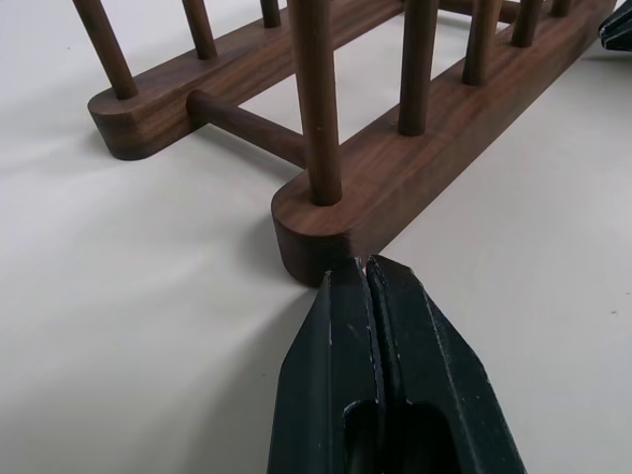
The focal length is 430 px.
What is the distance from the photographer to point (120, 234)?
5.28 inches

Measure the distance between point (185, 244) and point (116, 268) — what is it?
0.067 feet

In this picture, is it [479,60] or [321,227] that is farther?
[479,60]

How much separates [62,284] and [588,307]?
14.1 centimetres

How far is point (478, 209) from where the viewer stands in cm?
13.0

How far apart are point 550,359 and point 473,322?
0.02 metres

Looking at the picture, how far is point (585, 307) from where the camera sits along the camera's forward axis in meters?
0.10

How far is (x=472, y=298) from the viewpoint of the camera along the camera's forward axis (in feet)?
0.35

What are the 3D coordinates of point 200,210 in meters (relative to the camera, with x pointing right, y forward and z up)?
(-0.038, 0.140, 0.009)

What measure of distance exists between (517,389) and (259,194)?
9.5cm

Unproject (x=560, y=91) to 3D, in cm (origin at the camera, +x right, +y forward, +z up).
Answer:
(10.4, 17.6, 6.2)

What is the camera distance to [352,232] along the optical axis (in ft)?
0.34

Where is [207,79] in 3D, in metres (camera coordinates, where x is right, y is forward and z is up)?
(-0.043, 0.171, 0.064)

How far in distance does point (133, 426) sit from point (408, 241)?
84mm

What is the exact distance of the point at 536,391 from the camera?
90mm

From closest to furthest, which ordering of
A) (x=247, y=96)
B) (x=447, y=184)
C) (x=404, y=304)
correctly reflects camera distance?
(x=404, y=304) < (x=447, y=184) < (x=247, y=96)

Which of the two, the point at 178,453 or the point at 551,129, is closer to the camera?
the point at 178,453

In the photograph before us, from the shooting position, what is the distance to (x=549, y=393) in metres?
0.09

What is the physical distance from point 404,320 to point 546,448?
4.3cm

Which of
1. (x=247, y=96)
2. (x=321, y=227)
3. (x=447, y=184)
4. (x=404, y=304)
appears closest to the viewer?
(x=404, y=304)

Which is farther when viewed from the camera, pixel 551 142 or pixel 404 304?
pixel 551 142

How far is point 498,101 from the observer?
139 millimetres

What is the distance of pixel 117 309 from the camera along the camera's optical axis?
11.4 centimetres
